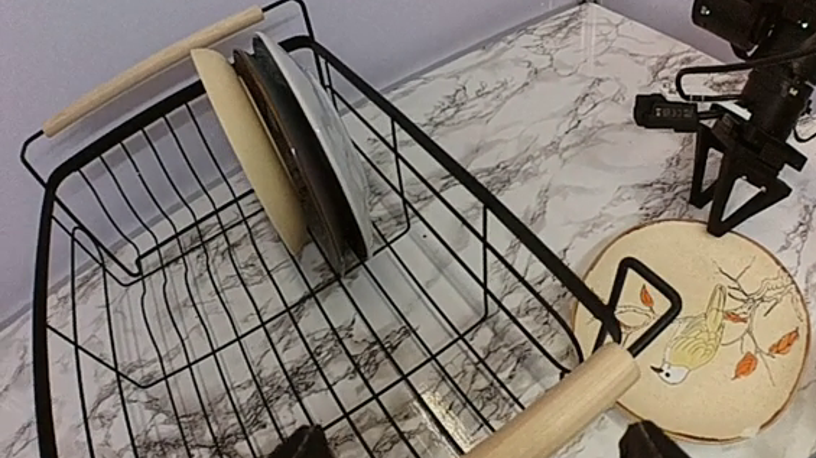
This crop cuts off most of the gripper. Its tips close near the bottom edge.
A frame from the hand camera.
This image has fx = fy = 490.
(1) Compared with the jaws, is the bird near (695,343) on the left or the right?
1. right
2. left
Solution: 1. right
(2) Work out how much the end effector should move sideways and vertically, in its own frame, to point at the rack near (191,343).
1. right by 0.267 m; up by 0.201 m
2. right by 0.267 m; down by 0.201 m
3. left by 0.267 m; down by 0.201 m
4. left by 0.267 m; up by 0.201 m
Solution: 3. left by 0.267 m; down by 0.201 m
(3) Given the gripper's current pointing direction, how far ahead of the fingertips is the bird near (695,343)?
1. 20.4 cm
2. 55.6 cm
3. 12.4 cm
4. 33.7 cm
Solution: 1. 20.4 cm
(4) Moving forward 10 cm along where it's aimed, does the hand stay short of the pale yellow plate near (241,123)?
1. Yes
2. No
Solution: 1. Yes
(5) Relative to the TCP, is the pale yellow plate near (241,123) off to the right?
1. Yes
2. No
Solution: 2. No
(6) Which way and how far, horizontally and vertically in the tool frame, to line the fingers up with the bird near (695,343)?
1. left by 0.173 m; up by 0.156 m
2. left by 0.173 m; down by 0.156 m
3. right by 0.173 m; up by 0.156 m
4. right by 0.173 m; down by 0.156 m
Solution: 4. right by 0.173 m; down by 0.156 m
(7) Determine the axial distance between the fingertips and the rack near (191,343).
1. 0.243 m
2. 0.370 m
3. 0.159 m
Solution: 1. 0.243 m
